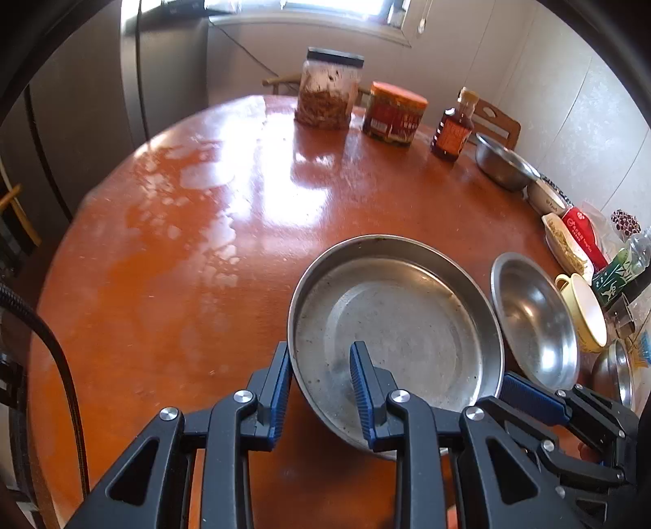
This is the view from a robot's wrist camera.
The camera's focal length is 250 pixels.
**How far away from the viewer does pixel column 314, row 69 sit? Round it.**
Depth: 11 inches.

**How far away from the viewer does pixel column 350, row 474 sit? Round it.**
Depth: 5 inches.

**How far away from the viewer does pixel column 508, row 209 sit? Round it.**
Depth: 14 inches.

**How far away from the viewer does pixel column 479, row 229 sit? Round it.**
Depth: 11 inches.

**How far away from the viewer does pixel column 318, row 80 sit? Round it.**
Depth: 11 inches.

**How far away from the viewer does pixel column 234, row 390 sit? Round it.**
Depth: 5 inches.

